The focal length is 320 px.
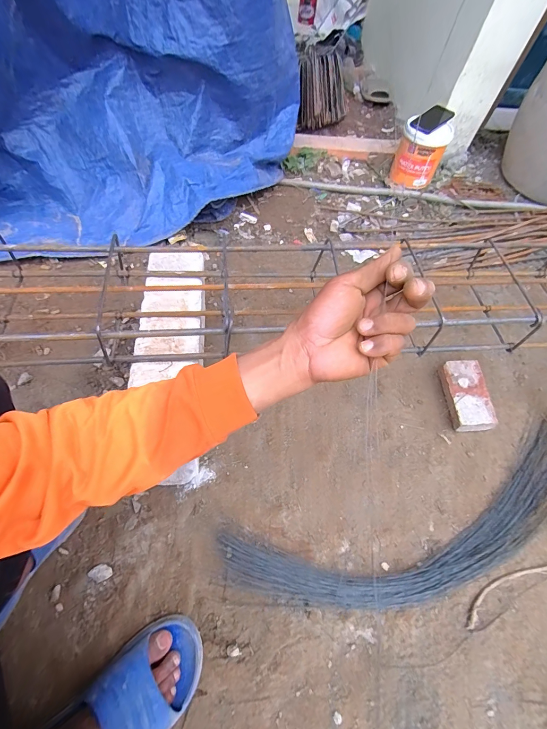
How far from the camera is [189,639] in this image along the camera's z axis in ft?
1.538

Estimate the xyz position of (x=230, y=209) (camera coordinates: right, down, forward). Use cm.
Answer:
(-12.9, -46.8, 96.7)

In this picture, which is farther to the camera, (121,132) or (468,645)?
(121,132)

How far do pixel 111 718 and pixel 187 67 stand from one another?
1250mm

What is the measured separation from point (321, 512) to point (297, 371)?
1.366 ft

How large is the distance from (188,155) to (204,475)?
2.915 ft

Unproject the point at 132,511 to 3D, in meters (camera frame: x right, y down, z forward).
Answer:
(-0.250, 0.261, 0.569)

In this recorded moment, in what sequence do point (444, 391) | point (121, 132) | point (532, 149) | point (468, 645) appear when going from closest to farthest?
point (468, 645) < point (444, 391) < point (121, 132) < point (532, 149)

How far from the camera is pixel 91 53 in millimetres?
758

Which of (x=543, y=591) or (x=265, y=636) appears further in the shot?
(x=543, y=591)

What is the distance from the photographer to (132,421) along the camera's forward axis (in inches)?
10.70

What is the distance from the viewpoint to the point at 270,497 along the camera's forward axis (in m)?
0.593

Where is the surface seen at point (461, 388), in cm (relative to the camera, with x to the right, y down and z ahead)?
(41.4, 5.3, 70.7)

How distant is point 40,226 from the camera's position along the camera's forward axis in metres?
0.854

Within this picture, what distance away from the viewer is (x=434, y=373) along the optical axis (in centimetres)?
77.0

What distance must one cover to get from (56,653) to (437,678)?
1.866ft

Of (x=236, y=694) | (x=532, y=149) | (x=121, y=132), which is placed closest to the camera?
(x=236, y=694)

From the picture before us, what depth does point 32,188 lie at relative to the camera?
86.1 centimetres

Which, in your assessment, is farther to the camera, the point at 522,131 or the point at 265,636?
the point at 522,131

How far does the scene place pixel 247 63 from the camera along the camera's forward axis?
815 mm

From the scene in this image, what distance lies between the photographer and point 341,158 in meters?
1.167

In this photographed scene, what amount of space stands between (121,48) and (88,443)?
3.262 ft

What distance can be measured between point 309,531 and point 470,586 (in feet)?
0.939
